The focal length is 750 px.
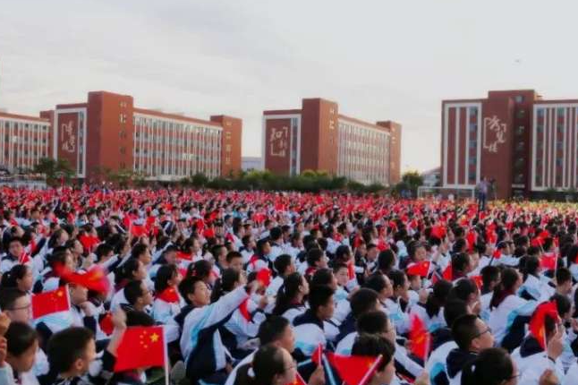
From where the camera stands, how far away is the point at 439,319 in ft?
21.6

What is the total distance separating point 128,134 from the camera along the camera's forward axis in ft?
266

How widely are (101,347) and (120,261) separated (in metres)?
3.55

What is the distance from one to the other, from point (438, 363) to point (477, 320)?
0.58 metres

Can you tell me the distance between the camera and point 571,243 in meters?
11.7

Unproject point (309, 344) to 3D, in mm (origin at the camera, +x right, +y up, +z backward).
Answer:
(146, -1098, -5439)

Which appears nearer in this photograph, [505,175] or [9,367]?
[9,367]

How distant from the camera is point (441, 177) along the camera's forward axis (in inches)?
2549

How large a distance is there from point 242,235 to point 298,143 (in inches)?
2654

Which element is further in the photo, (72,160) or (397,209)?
(72,160)

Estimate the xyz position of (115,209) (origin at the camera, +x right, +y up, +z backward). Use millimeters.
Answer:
(-4618, -448, -20471)

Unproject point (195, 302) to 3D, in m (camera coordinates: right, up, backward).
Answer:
(-0.77, -0.90, -6.24)

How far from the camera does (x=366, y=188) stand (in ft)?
171

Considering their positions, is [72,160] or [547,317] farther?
[72,160]

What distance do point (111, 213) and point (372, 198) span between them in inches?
867

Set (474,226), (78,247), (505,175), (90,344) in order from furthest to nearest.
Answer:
1. (505,175)
2. (474,226)
3. (78,247)
4. (90,344)

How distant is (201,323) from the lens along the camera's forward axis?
595 centimetres

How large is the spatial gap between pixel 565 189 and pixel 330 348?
2293 inches

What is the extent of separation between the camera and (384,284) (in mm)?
6533

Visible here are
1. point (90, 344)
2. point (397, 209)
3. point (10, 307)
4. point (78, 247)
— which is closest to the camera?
point (90, 344)

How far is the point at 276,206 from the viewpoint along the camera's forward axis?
25.3 m

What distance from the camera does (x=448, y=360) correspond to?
454 cm

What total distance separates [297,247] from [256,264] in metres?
3.03
